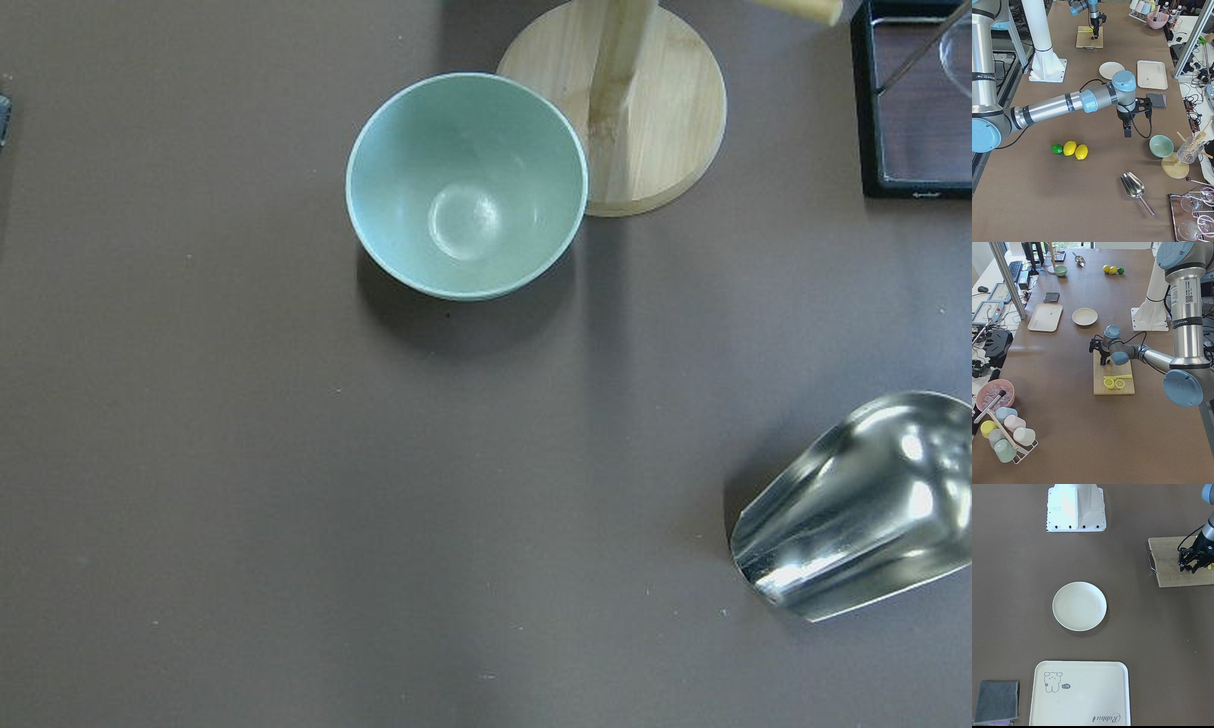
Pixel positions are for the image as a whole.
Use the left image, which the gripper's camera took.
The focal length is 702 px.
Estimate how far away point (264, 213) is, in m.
0.45
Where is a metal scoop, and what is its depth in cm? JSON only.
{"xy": [859, 508], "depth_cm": 38.2}
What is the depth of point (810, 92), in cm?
45.9
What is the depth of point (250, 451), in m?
0.42
